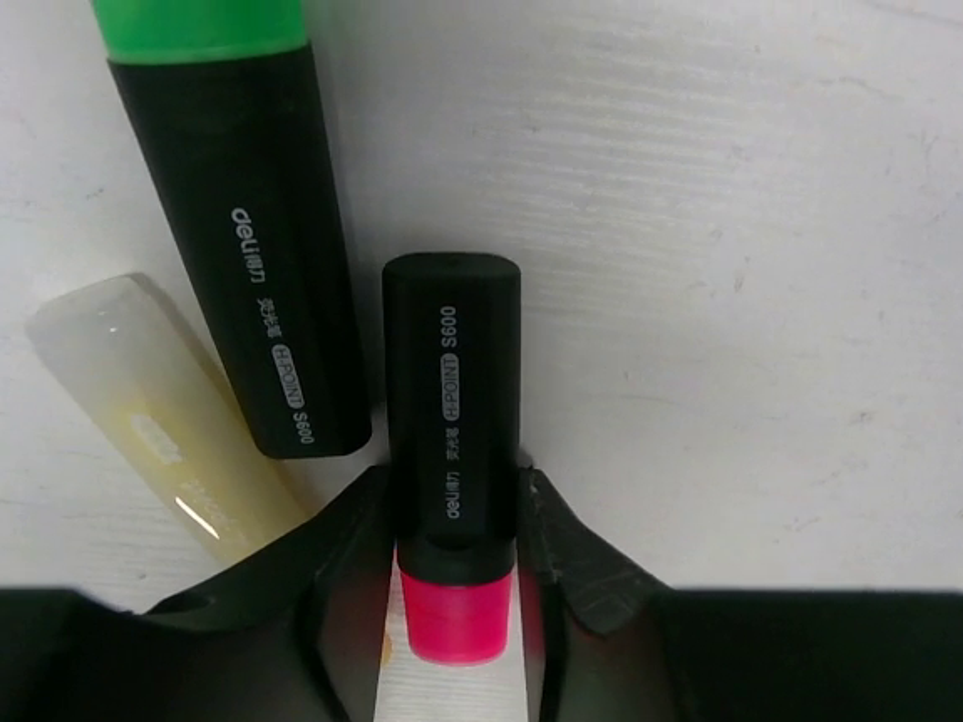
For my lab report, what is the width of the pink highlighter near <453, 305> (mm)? 25 millimetres
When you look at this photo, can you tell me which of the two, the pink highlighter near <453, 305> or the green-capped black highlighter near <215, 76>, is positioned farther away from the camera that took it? the pink highlighter
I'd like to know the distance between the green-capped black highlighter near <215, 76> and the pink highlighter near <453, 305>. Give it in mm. 49 millimetres
